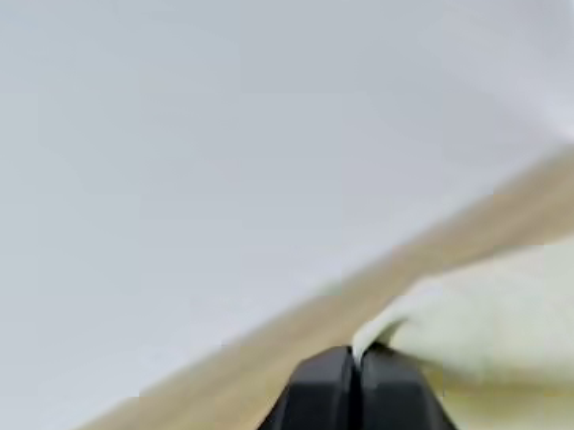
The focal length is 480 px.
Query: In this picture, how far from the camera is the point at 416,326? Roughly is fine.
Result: about 4 inches
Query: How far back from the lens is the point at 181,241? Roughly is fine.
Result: about 22 inches
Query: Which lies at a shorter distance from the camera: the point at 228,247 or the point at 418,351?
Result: the point at 418,351
